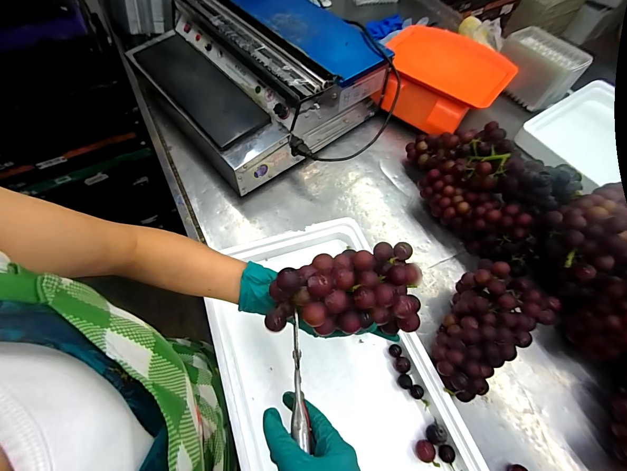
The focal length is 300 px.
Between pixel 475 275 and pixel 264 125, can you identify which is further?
pixel 264 125

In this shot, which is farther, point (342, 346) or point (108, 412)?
point (342, 346)

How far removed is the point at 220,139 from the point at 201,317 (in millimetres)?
992

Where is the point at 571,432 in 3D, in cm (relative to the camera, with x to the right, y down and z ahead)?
(42.3, 32.3, 48.7)

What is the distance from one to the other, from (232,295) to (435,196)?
1.547ft

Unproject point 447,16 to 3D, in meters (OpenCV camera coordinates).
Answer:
(0.503, -0.825, 1.117)

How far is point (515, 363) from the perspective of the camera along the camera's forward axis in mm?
529

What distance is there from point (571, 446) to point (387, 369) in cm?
31.5

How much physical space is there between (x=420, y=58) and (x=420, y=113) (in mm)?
131

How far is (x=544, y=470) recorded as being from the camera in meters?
0.46

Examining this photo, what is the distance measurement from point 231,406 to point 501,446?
16.70 inches

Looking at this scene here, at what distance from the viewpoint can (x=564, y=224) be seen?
49.2 centimetres

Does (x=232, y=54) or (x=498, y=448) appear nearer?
(x=498, y=448)

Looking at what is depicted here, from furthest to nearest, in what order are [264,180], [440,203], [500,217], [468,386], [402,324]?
[264,180] > [440,203] > [500,217] > [468,386] > [402,324]

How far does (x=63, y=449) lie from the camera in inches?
5.75

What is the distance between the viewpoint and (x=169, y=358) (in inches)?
8.46

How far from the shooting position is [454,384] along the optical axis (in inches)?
17.13

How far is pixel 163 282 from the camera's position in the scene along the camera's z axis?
1.137 feet

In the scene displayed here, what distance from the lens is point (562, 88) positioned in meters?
0.82

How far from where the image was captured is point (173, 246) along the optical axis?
0.34 m

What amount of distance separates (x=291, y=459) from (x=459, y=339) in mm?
336

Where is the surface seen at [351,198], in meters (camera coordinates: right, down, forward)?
(0.089, -0.085, 0.686)

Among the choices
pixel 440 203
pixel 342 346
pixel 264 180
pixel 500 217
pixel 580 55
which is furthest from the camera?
pixel 580 55
